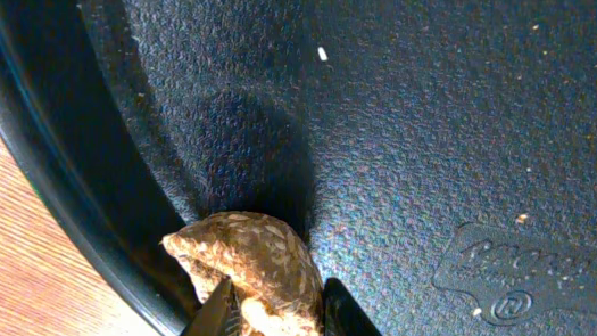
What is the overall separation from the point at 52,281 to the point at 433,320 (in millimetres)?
124

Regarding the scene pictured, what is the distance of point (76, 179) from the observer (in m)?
0.089

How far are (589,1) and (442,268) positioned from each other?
3.18 inches

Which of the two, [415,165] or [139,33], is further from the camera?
[415,165]

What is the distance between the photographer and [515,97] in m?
0.098

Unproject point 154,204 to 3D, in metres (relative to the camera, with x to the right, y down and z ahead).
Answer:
(-0.039, 0.010, 0.099)

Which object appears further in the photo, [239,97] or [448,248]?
[448,248]

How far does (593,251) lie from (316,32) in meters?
0.118

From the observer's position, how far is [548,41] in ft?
0.301

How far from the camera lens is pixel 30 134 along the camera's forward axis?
82 mm

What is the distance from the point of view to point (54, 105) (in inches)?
3.28

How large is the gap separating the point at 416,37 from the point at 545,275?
3.80 inches

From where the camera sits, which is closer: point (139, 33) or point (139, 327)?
point (139, 33)

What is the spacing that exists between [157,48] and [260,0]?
26 mm

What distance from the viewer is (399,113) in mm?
95

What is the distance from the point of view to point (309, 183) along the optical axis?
10.2 cm

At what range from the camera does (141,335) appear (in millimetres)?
118

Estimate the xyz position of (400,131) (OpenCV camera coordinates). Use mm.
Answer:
(27, -10, 98)

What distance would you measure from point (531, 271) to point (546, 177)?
36 mm

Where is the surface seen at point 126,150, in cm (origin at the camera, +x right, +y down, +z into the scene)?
(-4.4, -0.4, 9.2)

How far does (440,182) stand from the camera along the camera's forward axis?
10.6 centimetres
